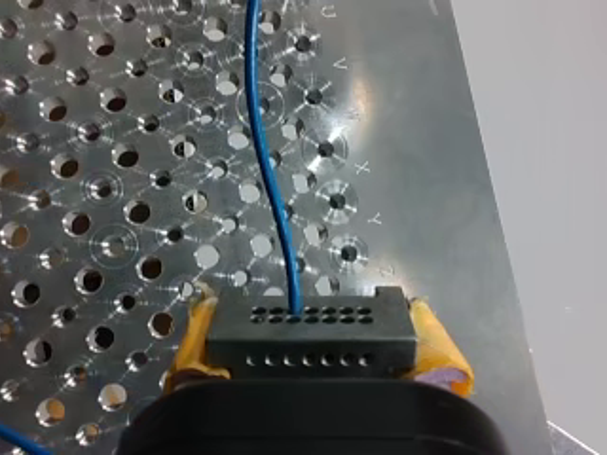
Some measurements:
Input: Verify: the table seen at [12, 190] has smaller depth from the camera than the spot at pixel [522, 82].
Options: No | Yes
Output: Yes
